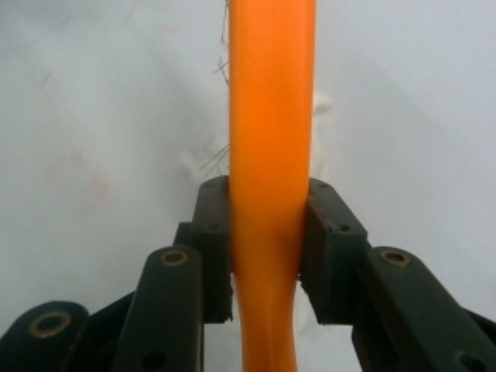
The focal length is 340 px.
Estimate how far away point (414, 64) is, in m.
0.256
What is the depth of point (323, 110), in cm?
24.9
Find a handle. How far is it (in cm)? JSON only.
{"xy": [270, 155], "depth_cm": 8.6}
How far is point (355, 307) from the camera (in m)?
0.077
